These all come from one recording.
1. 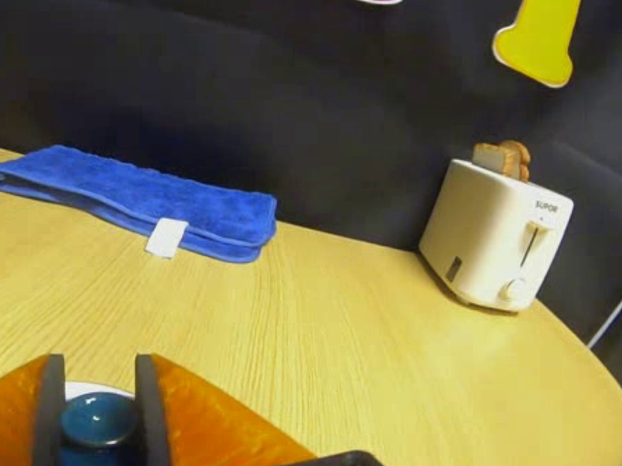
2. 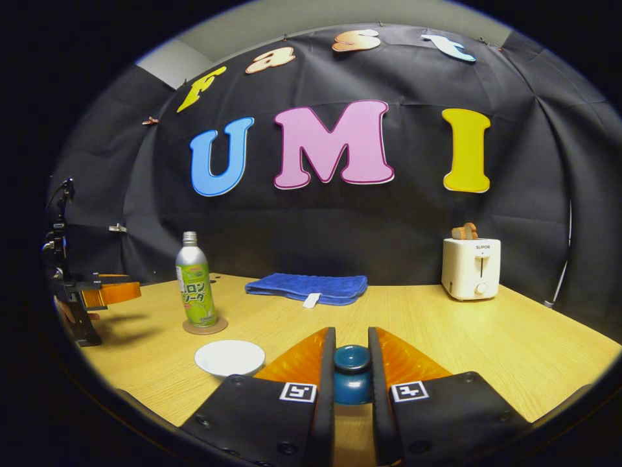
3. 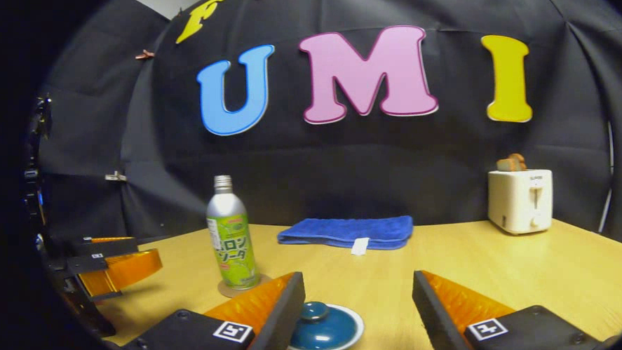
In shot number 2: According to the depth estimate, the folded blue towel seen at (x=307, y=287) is 58.0 centimeters from the camera.
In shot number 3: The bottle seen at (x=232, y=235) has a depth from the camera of 30.8 centimeters.
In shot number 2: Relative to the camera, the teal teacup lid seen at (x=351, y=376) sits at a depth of 8.5 centimeters.
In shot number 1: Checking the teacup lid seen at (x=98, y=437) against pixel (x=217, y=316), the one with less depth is the teacup lid seen at (x=98, y=437).
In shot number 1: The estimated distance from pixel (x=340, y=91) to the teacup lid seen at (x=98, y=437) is 54.6 centimeters.
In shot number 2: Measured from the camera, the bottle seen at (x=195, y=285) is 32.9 centimeters away.
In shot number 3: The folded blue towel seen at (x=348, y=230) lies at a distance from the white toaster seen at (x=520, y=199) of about 43.9 centimeters.
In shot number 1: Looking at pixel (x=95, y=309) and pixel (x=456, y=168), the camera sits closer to pixel (x=95, y=309).
